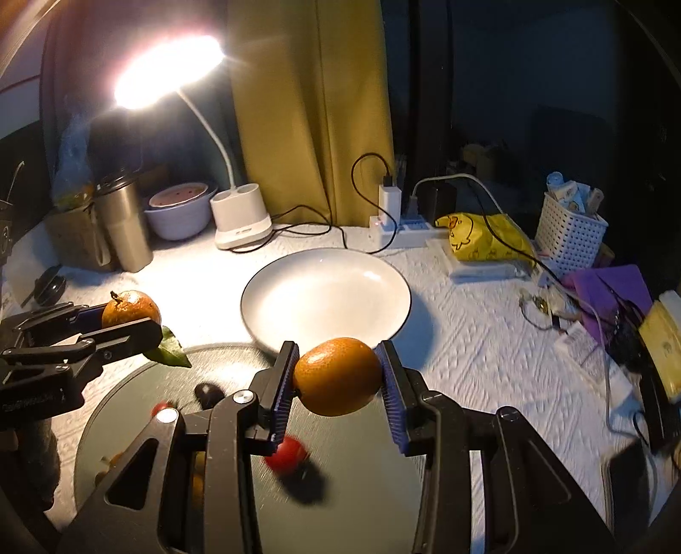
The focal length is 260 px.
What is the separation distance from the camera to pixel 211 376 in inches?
8.34

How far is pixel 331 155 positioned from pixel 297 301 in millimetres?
245

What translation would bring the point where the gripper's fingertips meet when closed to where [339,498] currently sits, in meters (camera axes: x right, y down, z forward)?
(0.000, 0.111, 0.001)

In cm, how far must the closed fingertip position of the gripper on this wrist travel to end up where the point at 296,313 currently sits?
15.6

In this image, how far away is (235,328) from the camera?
267mm

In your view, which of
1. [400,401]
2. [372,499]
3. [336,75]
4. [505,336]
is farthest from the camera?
[336,75]

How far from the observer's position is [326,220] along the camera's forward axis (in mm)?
472

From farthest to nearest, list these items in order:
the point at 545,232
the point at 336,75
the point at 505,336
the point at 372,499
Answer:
1. the point at 545,232
2. the point at 336,75
3. the point at 505,336
4. the point at 372,499

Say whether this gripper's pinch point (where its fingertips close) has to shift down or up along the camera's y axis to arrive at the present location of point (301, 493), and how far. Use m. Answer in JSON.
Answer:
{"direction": "down", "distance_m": 0.110}

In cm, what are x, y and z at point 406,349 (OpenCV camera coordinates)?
(6.6, 6.9, 24.2)

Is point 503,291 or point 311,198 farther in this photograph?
point 311,198

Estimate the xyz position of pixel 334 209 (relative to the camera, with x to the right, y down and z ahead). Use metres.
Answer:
(-0.006, -0.123, 0.461)

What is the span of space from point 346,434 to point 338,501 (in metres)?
0.05

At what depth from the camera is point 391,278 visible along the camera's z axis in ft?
0.97

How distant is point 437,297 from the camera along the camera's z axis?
301mm

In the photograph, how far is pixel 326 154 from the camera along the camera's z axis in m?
0.39

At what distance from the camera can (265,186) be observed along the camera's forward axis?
44.1 cm

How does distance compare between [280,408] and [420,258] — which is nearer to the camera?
[280,408]

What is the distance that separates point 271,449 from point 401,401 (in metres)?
0.04

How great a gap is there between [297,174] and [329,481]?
42.1 cm

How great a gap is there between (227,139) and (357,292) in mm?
340

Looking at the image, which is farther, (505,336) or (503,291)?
(503,291)

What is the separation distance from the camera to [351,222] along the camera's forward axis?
0.47 meters

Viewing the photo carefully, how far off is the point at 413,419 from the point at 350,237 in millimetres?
379

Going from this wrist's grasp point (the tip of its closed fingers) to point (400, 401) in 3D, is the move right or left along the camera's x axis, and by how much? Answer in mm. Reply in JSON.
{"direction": "right", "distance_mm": 19}

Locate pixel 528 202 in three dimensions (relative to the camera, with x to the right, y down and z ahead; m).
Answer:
(0.416, -0.166, 0.443)

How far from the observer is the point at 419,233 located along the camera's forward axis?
15.25 inches
